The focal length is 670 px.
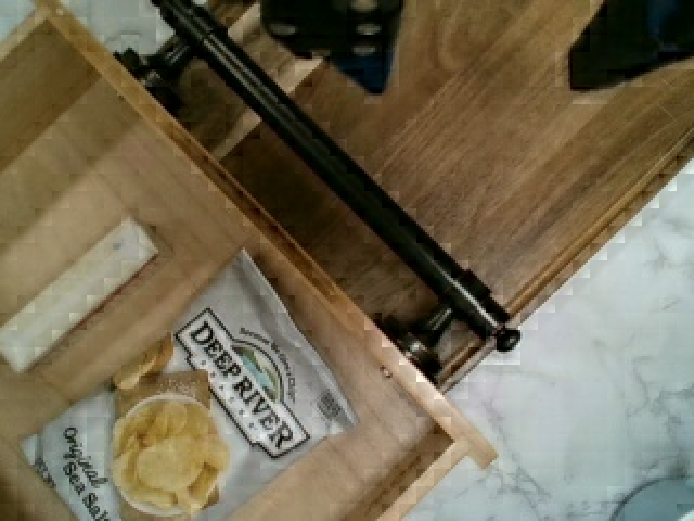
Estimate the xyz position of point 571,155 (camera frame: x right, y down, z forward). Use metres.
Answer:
(0.150, -0.070, 0.448)

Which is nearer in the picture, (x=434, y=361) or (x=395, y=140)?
(x=434, y=361)

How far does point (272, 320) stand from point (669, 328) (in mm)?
265

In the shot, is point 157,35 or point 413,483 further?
point 157,35

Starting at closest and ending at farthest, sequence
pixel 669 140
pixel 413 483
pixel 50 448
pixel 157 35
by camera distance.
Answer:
pixel 413 483, pixel 50 448, pixel 669 140, pixel 157 35

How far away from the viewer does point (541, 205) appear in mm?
447

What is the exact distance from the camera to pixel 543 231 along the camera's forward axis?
44.5 cm

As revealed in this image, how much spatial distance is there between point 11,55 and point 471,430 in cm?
33.5

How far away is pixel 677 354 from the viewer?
450 mm

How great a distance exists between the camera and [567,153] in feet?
1.47

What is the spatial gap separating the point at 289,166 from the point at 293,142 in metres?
0.07

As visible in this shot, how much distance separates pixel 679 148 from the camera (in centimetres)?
44.4

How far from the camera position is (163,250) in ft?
1.47

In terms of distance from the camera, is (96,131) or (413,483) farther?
(96,131)

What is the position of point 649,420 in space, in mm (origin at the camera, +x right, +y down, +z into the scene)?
(202, 106, 449)

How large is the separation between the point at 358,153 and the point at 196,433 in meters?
0.21

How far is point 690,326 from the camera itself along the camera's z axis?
450 mm

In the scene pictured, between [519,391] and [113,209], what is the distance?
30.2 centimetres

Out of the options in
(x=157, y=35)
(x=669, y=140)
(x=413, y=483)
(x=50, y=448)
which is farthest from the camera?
(x=157, y=35)

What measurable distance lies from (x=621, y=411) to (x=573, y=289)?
87 millimetres

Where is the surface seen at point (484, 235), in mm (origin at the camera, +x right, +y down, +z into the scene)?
(92, -17, 449)

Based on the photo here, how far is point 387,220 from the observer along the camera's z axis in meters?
0.38

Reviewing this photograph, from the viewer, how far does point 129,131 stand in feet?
1.50
